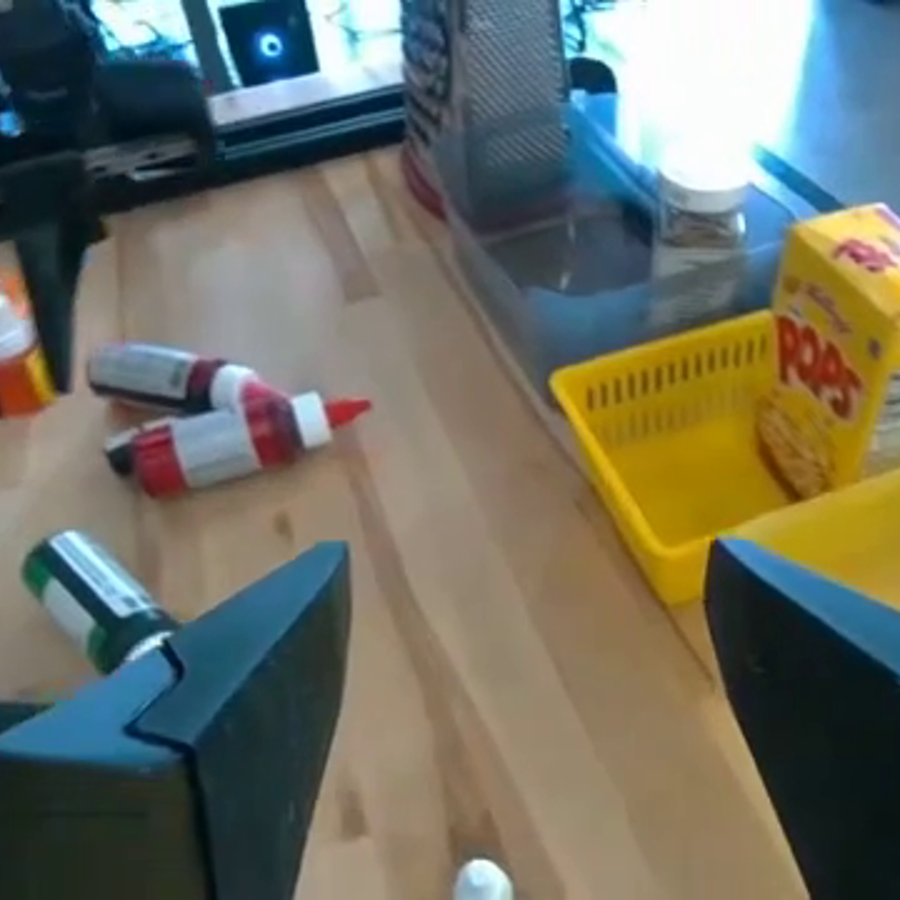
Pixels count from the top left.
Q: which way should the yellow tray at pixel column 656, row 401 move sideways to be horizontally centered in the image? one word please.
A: left
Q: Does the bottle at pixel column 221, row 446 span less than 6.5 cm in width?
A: yes
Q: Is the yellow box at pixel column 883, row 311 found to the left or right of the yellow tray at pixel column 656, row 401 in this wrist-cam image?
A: right
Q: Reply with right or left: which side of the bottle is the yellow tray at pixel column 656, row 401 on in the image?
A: right
